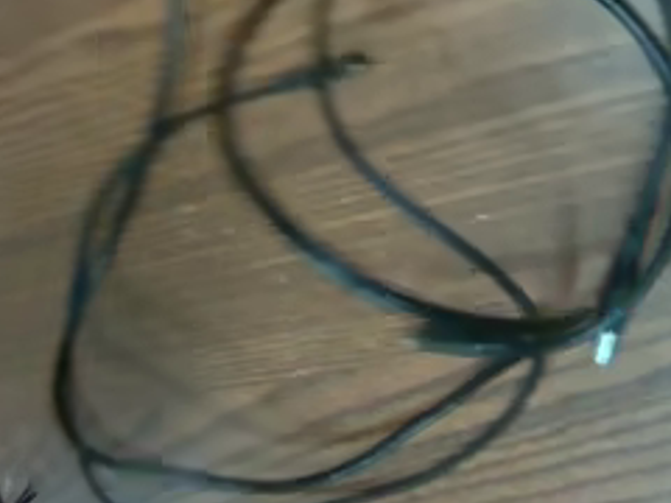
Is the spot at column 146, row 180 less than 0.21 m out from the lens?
No.
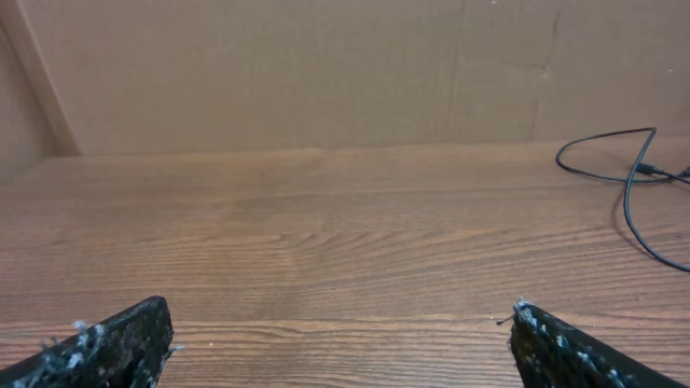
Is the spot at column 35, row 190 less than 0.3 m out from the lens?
No.
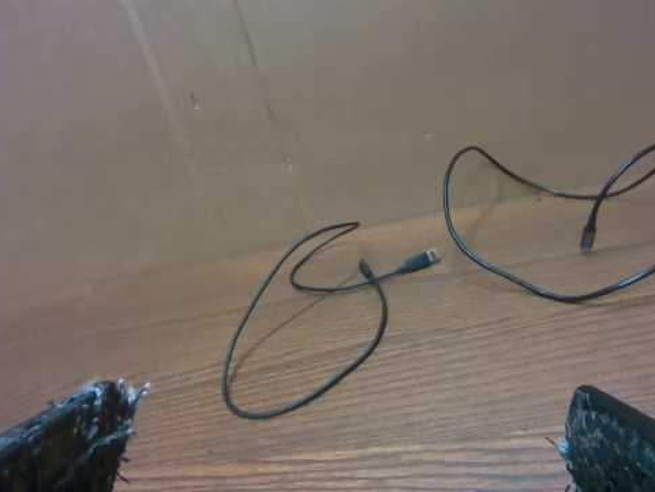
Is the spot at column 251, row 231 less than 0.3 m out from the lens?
No.
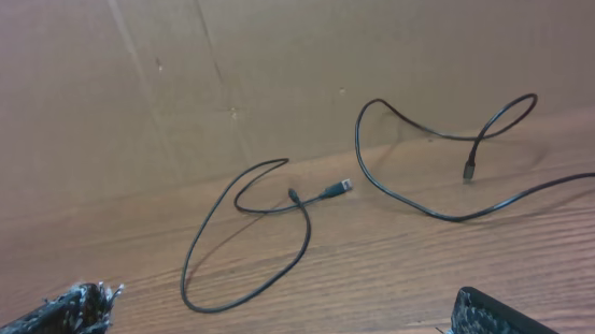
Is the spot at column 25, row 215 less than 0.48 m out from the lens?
No.
